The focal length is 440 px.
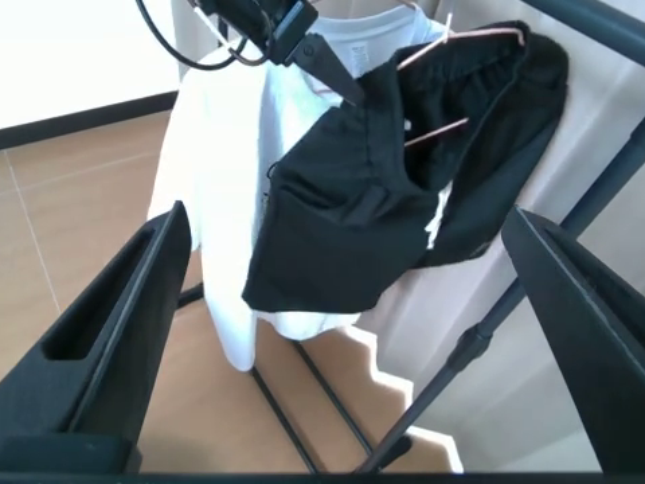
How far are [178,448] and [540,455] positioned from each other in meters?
0.949

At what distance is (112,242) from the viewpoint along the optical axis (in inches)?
62.44

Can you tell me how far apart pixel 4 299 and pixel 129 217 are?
1.653 ft

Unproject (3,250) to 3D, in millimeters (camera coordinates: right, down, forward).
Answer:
(-1117, 31, 1476)

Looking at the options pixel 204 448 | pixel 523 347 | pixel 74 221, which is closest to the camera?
pixel 523 347

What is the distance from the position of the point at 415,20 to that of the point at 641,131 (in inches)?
13.72

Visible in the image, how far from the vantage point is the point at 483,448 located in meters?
1.254

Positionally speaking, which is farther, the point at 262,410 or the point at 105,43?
the point at 105,43

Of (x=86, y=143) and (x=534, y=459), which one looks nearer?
(x=534, y=459)

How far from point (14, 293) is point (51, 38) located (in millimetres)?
1115

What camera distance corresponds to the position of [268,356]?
139.6 centimetres

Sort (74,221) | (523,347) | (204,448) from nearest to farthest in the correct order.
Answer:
(523,347)
(204,448)
(74,221)

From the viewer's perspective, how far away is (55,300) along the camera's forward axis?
55.04 inches

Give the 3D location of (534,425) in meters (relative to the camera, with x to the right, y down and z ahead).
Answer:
(0.510, 0.442, 1.035)

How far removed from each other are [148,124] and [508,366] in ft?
6.031

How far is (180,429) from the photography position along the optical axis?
1.217 meters

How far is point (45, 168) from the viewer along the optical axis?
1768 mm

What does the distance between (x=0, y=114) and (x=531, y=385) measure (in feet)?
7.341

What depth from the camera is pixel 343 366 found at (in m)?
1.394

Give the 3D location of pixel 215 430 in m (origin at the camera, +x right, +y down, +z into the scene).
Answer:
(-0.307, 0.544, 1.230)

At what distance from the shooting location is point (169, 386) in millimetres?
1291

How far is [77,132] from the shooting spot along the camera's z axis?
1950 mm

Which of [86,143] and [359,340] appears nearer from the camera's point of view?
[359,340]
